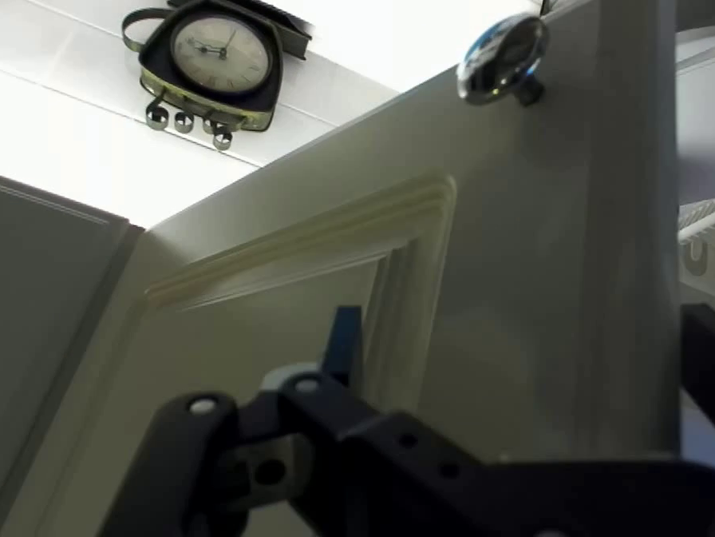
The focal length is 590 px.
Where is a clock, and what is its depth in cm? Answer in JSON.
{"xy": [211, 48], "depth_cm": 80.3}
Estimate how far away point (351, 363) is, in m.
0.129
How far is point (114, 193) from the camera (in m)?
0.737
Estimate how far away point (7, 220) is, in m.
0.380
